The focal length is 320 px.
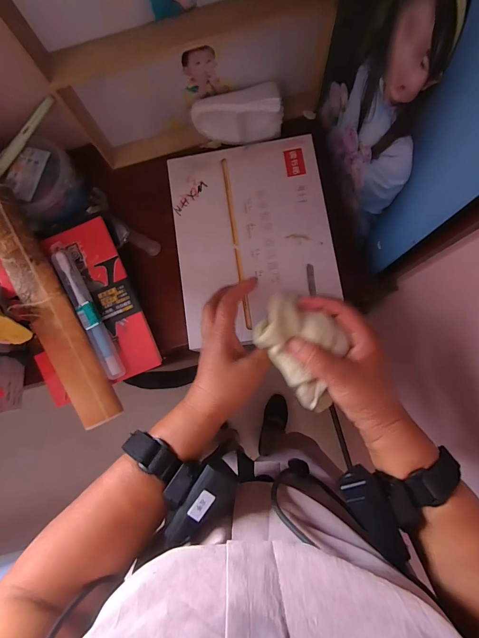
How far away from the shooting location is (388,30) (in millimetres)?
293

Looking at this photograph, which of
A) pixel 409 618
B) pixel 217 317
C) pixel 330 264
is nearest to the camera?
pixel 409 618

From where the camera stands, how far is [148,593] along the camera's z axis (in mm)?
194

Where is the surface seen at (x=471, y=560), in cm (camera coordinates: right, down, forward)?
(17.5, 18.2, 23.9)

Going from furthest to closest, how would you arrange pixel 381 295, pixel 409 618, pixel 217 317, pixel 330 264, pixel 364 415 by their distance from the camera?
pixel 381 295
pixel 330 264
pixel 217 317
pixel 364 415
pixel 409 618

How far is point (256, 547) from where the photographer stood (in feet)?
0.692

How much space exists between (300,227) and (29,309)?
1.281 feet

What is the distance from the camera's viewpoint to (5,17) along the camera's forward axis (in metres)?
0.310

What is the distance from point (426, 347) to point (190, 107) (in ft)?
1.663

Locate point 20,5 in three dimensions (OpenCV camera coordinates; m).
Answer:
(-0.225, -0.322, 0.325)

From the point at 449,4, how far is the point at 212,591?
41.6cm

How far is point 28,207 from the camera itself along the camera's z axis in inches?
17.96

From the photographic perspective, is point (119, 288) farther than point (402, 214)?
Yes

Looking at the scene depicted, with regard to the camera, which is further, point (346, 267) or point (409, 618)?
point (346, 267)

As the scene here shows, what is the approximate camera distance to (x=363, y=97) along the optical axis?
0.368m

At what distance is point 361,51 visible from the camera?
0.346m

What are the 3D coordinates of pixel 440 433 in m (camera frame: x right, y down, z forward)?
(0.298, 0.170, 0.470)

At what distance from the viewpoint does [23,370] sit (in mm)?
502

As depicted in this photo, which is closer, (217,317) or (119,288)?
(217,317)

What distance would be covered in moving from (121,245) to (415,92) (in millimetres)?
416

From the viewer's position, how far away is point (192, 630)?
0.519 ft

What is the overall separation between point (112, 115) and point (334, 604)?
1.994 feet

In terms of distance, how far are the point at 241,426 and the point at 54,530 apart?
3.483 feet
